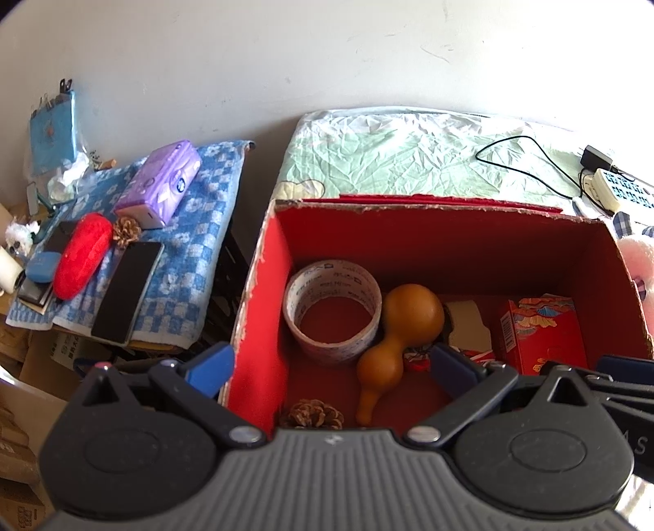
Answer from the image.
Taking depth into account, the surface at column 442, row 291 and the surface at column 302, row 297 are 0.145 m apart.
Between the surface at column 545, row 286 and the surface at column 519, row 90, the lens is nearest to the surface at column 545, row 286.
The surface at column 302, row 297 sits 0.292 m from the camera.
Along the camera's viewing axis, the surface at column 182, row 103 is 0.543 m out.
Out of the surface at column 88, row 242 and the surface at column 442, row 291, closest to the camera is the surface at column 442, row 291.
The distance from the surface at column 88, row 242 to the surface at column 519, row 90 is 0.850 m.
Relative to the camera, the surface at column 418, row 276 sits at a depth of 0.287 m.
